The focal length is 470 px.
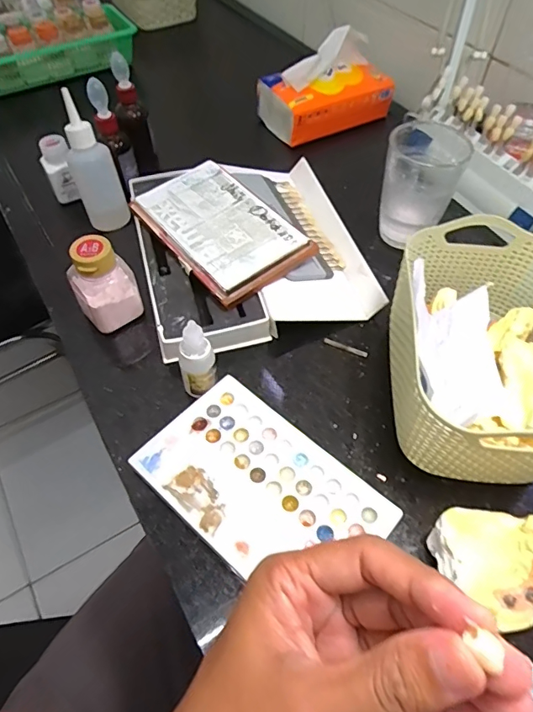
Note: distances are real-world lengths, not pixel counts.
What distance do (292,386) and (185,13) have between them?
0.89m

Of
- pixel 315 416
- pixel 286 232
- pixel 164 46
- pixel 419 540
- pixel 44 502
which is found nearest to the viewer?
pixel 419 540

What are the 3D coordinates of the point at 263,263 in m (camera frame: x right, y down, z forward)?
(-0.002, -0.075, 0.375)

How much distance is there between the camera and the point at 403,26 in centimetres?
74.8

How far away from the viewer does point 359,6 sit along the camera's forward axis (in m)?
0.71

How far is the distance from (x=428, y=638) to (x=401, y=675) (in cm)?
1.3

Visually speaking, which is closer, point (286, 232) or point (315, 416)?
point (315, 416)

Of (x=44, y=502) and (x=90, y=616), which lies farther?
(x=44, y=502)

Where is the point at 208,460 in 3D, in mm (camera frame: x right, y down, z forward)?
(-39, 69, 309)

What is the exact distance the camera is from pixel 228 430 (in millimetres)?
323

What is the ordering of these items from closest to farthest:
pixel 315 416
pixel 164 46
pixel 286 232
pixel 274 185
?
pixel 315 416, pixel 286 232, pixel 274 185, pixel 164 46

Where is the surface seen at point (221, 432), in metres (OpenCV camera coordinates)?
(-0.031, 0.052, 0.322)

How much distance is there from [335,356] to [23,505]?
1.11 m

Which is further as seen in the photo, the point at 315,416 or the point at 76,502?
the point at 76,502

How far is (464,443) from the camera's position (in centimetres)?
25.7

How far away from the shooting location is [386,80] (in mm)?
663

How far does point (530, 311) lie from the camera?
1.104 ft

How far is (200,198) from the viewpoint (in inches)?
16.49

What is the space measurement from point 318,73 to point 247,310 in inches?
17.02

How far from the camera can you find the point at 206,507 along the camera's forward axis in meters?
0.29

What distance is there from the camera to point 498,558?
0.26 m

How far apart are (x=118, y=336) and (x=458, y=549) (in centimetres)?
28.6

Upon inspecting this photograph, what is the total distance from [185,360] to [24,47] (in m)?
0.72
